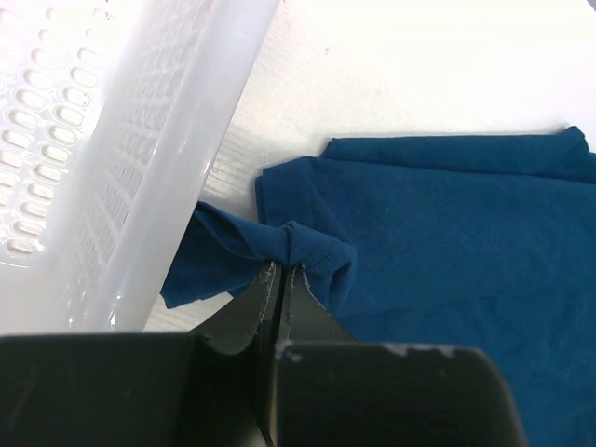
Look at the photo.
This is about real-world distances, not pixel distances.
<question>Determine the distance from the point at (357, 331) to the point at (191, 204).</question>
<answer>7.4 inches</answer>
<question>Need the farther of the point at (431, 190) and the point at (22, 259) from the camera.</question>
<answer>the point at (431, 190)</answer>
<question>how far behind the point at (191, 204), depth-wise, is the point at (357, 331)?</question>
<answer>6.1 inches</answer>
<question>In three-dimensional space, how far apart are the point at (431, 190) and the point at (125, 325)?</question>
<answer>8.3 inches</answer>
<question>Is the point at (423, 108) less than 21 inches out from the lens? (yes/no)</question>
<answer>yes</answer>
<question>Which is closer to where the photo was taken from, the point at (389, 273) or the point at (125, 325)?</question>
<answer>the point at (125, 325)</answer>
